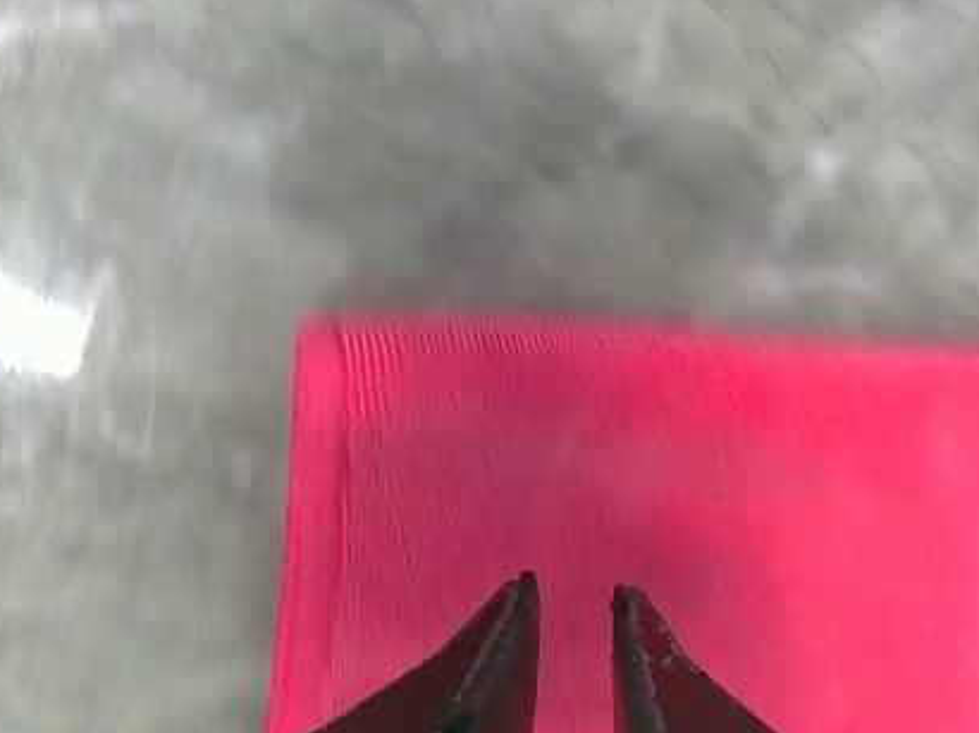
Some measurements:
Lining my fingers up with the red towel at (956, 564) takes a sideways move of 80mm to the right.
The fingertips would draw even with the red towel after a forward move of 36mm.
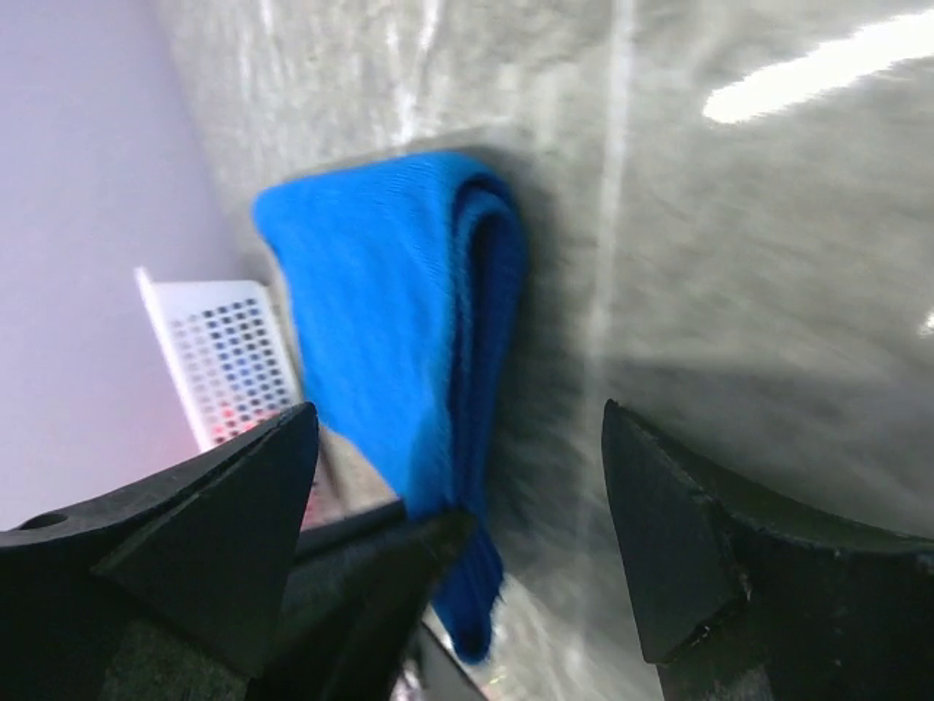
Lining my fingers up with the blue towel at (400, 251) takes a sideways move of 23mm to the left.
The fingertips would draw even with the blue towel after a forward move of 74mm.
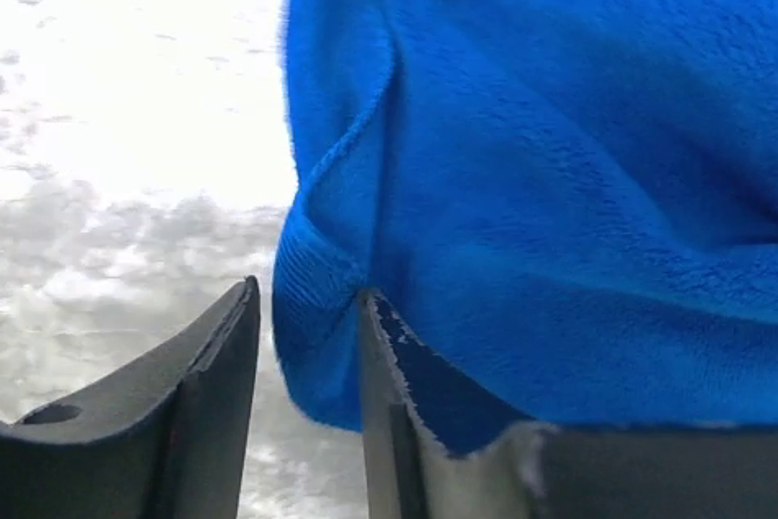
Lining my fingers up with the blue towel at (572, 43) takes a sideways move of 57mm to the right.
The fingertips would draw even with the blue towel after a forward move of 37mm.
